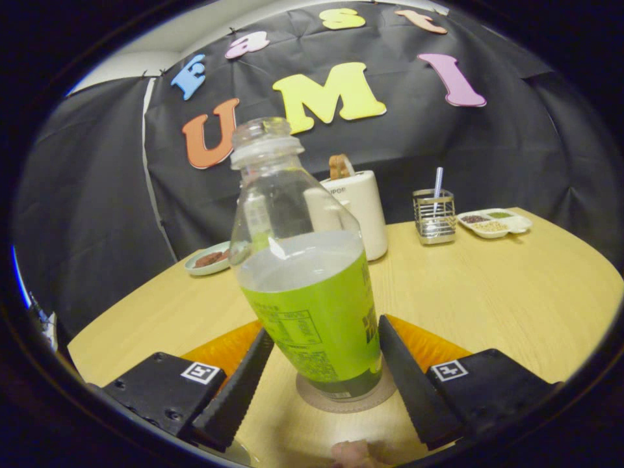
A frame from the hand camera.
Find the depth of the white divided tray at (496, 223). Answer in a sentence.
Measured from the camera, the white divided tray at (496, 223) is 30.3 centimetres away.
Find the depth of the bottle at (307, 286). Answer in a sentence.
Measured from the camera, the bottle at (307, 286) is 8.6 centimetres away.
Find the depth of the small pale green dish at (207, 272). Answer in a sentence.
Measured from the camera, the small pale green dish at (207, 272) is 44.2 centimetres away.
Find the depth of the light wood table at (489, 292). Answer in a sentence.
Measured from the camera, the light wood table at (489, 292) is 16.9 centimetres away.
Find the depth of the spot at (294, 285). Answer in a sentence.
Measured from the camera, the spot at (294, 285) is 8.6 centimetres away.
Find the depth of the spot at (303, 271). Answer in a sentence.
Measured from the camera, the spot at (303, 271) is 8.7 centimetres away.
